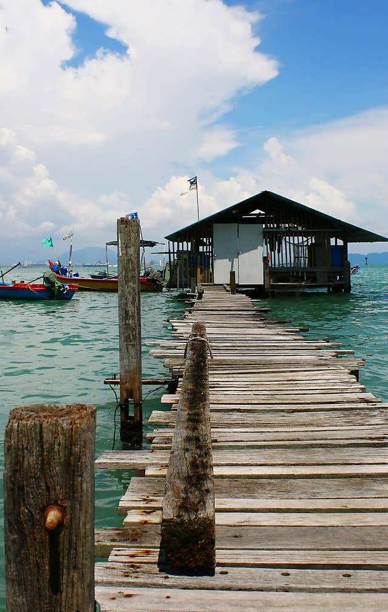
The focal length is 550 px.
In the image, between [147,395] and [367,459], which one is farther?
[147,395]

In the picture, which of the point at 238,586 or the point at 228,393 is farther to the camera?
the point at 228,393

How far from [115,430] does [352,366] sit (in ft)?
11.7

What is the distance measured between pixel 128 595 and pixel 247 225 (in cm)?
2809

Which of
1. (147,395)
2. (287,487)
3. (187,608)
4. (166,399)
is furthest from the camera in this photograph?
(147,395)

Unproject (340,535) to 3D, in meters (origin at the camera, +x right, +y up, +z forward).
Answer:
(0.84, -1.32, 3.08)

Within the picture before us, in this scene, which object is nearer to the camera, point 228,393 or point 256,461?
point 256,461

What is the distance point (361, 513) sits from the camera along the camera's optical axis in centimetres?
335

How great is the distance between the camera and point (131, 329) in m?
7.90

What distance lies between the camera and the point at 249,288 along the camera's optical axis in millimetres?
30816

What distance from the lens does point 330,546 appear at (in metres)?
2.96

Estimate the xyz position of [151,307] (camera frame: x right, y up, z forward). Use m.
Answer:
(-2.29, -0.10, 29.95)

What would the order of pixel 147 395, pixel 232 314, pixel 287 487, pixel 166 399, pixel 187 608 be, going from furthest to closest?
pixel 232 314, pixel 147 395, pixel 166 399, pixel 287 487, pixel 187 608

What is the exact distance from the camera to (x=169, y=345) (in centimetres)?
946

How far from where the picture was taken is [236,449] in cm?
456

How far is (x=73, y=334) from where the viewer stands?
63.7 feet

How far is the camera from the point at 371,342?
54.5 ft

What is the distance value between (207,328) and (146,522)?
30.2 feet

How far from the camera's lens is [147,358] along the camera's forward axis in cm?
1415

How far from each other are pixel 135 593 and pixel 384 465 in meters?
2.37

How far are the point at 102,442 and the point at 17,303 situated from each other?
26519 mm

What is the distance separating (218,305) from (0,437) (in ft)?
33.0

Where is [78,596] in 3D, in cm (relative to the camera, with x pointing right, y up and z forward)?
(-36, -92, 168)
